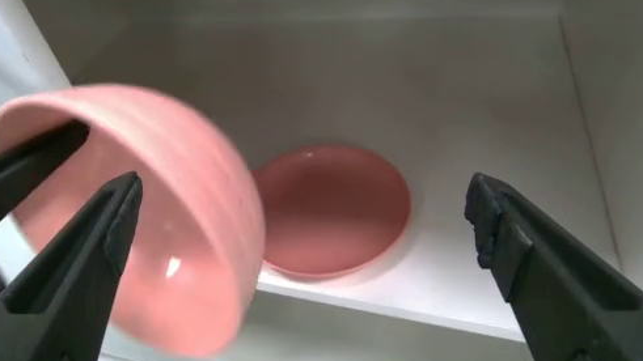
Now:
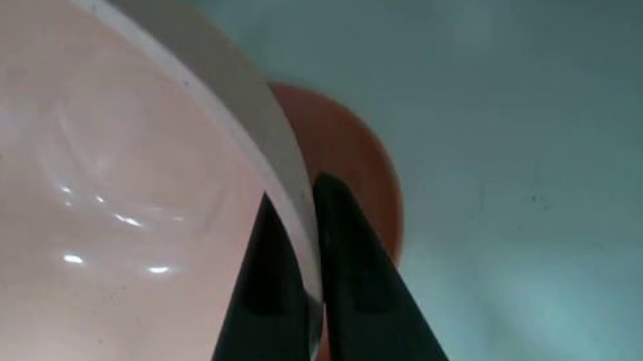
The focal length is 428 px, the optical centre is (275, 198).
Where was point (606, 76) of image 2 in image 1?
[505, 170]
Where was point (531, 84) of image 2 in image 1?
[475, 168]
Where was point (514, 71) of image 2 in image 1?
[470, 161]
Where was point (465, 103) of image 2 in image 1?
[447, 171]
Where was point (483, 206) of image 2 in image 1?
[446, 211]
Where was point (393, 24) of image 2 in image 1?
[422, 130]
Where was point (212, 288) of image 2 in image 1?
[338, 221]
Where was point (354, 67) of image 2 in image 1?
[401, 146]
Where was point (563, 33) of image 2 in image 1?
[494, 149]
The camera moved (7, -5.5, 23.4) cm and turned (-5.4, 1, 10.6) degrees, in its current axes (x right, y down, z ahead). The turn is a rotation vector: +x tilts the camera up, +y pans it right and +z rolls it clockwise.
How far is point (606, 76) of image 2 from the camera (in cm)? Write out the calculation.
Same point in image 1: (505, 170)
Lens distortion: too large to triangulate
Estimated depth ≈ 16.2 cm
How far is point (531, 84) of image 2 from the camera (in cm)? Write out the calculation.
Same point in image 1: (475, 168)
Lens distortion: small
With the camera's turn undone = (475, 168) rotated by (5.4, -1, -10.6) degrees = (456, 92)
Shift in x = 456 − 531 = -75 px
Pixels from centre = 456 − 275 = 181 px
Depth = (focal length × move right − pixels from centre × move ahead) ÷ shift = (428 × 7 − 181 × 23.4) ÷ (-75) = (2996 − 4235.4) ÷ (-75) = -1239.4 ÷ (-75) = 16.5 cm
